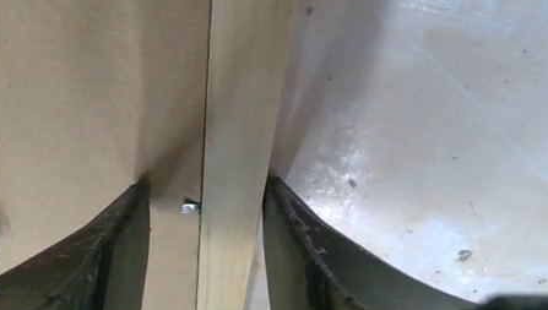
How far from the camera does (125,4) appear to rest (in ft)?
0.34

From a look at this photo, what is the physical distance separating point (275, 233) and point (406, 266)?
7.2cm

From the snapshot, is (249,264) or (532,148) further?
(249,264)

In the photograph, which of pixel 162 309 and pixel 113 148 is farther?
pixel 162 309

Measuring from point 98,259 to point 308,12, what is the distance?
60mm

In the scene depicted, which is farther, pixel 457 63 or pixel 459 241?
pixel 459 241

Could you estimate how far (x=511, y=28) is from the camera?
0.340ft

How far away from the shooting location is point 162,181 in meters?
0.14

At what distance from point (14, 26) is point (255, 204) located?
73 millimetres

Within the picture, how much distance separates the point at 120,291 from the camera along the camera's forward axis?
0.314ft

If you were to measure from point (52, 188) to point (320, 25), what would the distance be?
0.314 feet

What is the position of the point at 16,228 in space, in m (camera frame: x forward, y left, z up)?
(0.171, 0.086, -0.025)

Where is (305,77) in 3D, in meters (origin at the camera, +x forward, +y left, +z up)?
(0.116, -0.007, 0.017)

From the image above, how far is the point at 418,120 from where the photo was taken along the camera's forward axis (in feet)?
0.40

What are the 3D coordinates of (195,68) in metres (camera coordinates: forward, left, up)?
(0.115, 0.018, 0.019)

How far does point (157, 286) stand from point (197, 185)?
2.23 inches

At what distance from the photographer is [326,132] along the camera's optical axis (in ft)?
0.42

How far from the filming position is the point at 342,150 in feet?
0.43

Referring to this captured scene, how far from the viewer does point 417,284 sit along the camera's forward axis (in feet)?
0.27

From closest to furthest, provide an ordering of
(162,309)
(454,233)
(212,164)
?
(212,164), (454,233), (162,309)

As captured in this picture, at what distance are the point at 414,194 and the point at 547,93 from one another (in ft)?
0.13

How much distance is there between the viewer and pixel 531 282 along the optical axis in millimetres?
166

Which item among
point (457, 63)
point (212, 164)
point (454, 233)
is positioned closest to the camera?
point (457, 63)
